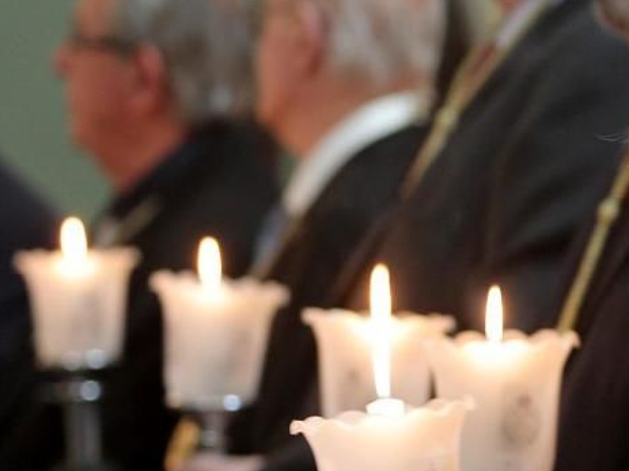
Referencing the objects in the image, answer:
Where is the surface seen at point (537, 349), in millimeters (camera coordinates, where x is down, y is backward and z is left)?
(122, -5136, -237)

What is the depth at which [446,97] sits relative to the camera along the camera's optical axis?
380 inches

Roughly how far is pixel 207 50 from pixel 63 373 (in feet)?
10.2

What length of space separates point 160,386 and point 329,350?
14.0 feet

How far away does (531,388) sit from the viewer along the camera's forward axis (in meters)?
5.12

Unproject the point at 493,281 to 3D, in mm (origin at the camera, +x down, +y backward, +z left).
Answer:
(67, -6976, -260)

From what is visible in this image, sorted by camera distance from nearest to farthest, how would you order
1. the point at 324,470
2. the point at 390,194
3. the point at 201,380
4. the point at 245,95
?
the point at 324,470 < the point at 201,380 < the point at 390,194 < the point at 245,95

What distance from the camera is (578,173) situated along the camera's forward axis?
22.9 feet

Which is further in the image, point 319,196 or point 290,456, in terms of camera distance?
point 319,196

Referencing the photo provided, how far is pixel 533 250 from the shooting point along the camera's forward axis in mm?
6928

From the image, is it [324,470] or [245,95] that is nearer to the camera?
[324,470]

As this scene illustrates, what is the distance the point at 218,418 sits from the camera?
7418 mm

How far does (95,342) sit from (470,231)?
3.03 ft

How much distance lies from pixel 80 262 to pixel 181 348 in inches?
33.7

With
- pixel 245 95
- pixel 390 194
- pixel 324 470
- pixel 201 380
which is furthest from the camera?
pixel 245 95

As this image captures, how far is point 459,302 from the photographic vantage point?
729 cm

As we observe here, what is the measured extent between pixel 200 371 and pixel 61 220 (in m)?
4.69

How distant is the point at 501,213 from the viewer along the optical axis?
7093 mm

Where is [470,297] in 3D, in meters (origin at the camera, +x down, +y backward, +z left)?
(0.09, -7.23, -0.23)

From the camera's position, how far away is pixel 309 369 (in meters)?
8.37

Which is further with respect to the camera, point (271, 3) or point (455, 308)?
point (271, 3)

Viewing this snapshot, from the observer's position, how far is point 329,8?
32.0ft

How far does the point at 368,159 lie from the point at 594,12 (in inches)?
67.6
